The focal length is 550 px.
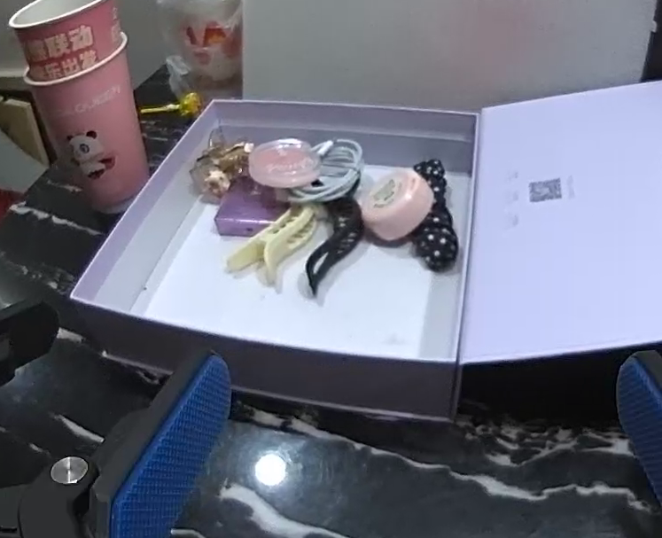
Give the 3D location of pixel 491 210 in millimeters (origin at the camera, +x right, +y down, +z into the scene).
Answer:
(90, -32, 297)

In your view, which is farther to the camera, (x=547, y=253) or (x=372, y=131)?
(x=372, y=131)

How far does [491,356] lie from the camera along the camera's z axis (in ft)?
0.761

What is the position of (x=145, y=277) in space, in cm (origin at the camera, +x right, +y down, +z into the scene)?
(-13.1, 0.9, 37.1)

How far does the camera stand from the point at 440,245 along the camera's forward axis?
0.342 m

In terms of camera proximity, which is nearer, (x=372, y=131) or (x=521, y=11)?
(x=521, y=11)

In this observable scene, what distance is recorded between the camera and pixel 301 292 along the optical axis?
13.91 inches

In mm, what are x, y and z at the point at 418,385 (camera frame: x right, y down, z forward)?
(42, 58, 262)

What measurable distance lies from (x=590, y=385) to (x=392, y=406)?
11.3cm

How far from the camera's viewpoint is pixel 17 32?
1.014 ft

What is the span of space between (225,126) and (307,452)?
0.927 feet

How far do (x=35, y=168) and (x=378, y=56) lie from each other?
0.831m

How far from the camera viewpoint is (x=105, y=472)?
0.080m

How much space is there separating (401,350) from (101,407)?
0.187 metres

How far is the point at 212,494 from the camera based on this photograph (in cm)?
26.8

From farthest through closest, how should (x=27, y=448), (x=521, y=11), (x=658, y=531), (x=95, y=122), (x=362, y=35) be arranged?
(x=362, y=35) → (x=95, y=122) → (x=521, y=11) → (x=27, y=448) → (x=658, y=531)

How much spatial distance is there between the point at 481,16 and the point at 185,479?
14.24 inches

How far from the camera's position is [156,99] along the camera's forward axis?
0.567m

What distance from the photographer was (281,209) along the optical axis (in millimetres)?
385

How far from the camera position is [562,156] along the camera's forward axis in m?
0.304

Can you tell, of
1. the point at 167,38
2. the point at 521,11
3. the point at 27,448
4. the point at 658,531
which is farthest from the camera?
the point at 167,38

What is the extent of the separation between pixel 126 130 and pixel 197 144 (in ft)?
0.194

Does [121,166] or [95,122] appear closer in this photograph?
[95,122]
